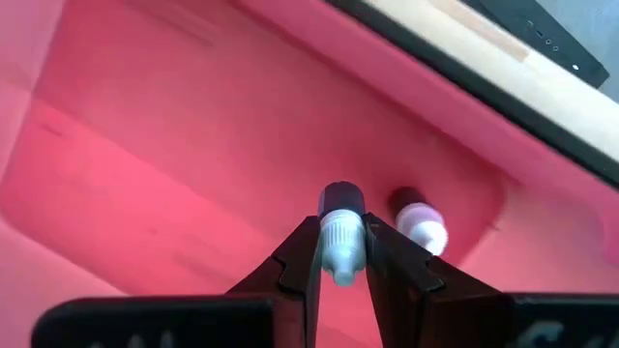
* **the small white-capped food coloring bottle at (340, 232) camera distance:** 10 cm
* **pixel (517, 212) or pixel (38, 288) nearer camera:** pixel (517, 212)
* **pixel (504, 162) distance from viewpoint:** 14 cm
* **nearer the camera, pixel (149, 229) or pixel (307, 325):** pixel (307, 325)
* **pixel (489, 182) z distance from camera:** 15 cm
